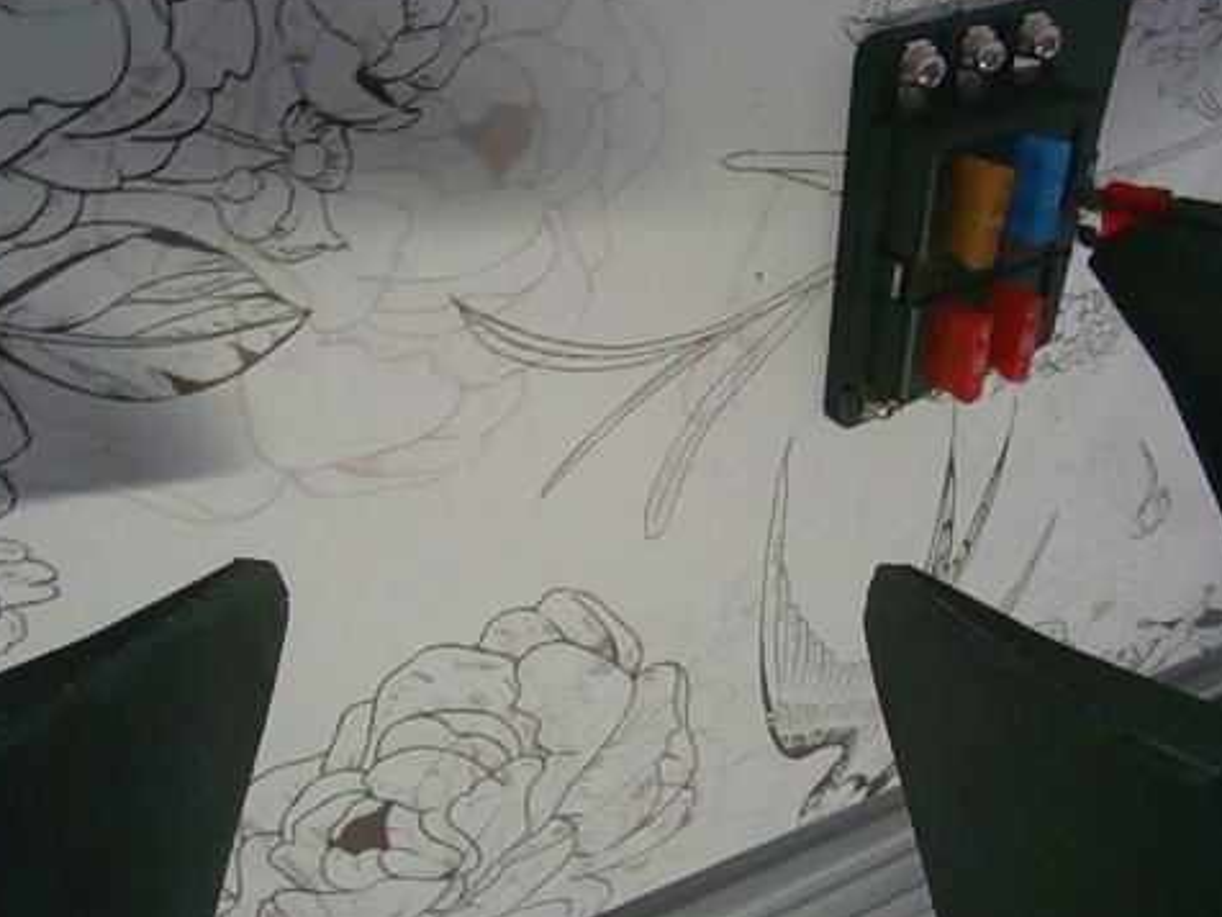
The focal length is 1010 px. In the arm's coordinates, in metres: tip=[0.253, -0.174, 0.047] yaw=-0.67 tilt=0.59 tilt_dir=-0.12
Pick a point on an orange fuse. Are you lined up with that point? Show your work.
Orange fuse: at (984, 186)
Where the gripper would land: (430, 445)
Error right in the picture ≈ 0.102 m
Error up in the picture ≈ 0.039 m
Picture right, in the arm's axes = (cos(yaw), sin(yaw)) = (cos(-0.67), sin(-0.67)) = (0.784, -0.621)
Picture up, in the arm's axes = (-sin(yaw), cos(yaw)) = (0.621, 0.784)
Move = error right × picture right + error up × picture up = 0.102 × (0.784, -0.621) + 0.039 × (0.621, 0.784) = (0.104, -0.033) m
Goal = tip + move = (0.253, -0.174) + (0.104, -0.033) = (0.357, -0.207) m
Length of the move = √(0.104² + (-0.033)²) = 0.109 m
Lined up (within 0.02 m)? 0.109 ≥ 0.02, so no
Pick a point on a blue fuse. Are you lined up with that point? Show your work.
Blue fuse: at (1041, 155)
Where the gripper would land: (430, 445)
Error right in the picture ≈ 0.112 m
Error up in the picture ≈ 0.043 m
Picture right, in the arm's axes = (cos(yaw), sin(yaw)) = (cos(-0.67), sin(-0.67)) = (0.784, -0.621)
Picture up, in the arm's axes = (-sin(yaw), cos(yaw)) = (0.621, 0.784)
Move = error right × picture right + error up × picture up = 0.112 × (0.784, -0.621) + 0.043 × (0.621, 0.784) = (0.115, -0.036) m
Goal = tip + move = (0.253, -0.174) + (0.115, -0.036) = (0.368, -0.210) m
Length of the move = √(0.115² + (-0.036)²) = 0.121 m
Lined up (within 0.02 m)? 0.121 ≥ 0.02, so no
